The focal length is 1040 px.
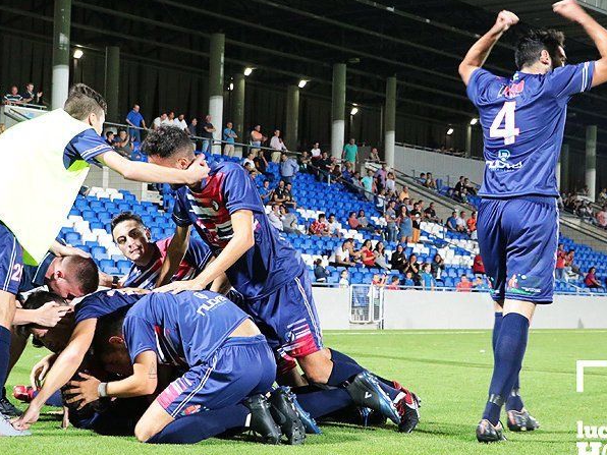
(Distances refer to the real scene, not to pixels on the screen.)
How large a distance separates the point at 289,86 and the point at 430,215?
501 inches

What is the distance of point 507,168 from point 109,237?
50.0 ft

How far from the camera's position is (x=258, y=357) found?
527 cm

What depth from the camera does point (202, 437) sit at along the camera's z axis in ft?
16.8

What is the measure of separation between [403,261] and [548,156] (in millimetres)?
18940

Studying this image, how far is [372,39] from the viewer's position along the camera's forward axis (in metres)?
36.1

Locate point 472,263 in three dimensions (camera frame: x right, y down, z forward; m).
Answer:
(4.67, 0.99, 29.07)

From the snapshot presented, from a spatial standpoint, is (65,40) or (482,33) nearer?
(65,40)

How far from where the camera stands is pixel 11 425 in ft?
17.0

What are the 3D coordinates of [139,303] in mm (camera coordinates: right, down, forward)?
(-847, 394, 5315)

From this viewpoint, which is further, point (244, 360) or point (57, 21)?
point (57, 21)

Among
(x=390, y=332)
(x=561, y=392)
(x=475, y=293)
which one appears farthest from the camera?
(x=475, y=293)

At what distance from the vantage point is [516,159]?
5613mm

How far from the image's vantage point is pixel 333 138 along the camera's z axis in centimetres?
3689

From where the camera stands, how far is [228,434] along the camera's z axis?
540cm

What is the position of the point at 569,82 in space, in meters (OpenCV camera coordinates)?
(1.39, -0.76, 5.50)

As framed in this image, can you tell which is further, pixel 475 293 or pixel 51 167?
pixel 475 293

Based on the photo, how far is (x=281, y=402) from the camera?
533 cm

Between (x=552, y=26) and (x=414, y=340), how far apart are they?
1612cm

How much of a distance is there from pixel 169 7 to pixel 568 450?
30.2m

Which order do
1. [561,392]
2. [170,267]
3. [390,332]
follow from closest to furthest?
1. [170,267]
2. [561,392]
3. [390,332]

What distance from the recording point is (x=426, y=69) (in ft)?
130

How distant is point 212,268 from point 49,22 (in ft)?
107
